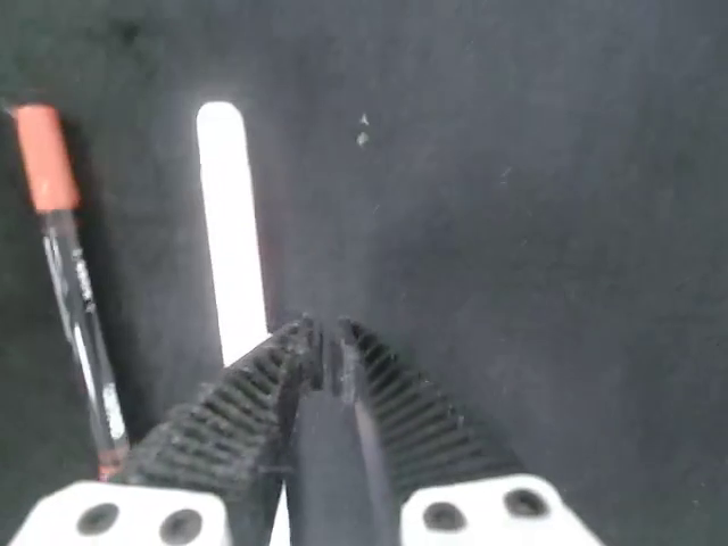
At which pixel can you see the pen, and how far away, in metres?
(68, 274), 0.136 metres

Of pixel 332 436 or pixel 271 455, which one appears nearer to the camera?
pixel 271 455

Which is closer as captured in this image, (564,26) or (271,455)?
(271,455)

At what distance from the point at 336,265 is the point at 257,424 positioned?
5.8 centimetres

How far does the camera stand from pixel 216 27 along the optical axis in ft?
0.424

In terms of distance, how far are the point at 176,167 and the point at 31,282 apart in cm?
5.3

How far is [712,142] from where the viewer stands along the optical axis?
136mm

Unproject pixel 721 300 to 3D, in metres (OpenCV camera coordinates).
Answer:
(0.102, 0.010, 0.145)

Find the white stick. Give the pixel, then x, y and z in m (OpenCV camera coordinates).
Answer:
[233,228], at (-0.033, -0.010, 0.139)

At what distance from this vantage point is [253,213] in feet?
0.456

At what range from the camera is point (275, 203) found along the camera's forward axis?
0.139 m

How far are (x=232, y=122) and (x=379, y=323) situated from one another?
0.067 metres

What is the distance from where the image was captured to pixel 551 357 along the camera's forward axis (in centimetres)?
14.9

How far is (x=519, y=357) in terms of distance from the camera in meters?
0.149

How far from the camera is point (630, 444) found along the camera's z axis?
0.154m

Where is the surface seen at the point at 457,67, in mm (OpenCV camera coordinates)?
(26, -50, 131)

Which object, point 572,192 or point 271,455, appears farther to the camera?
point 572,192

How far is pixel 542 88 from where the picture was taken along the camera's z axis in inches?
5.22

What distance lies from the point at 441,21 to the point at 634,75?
2.01 inches
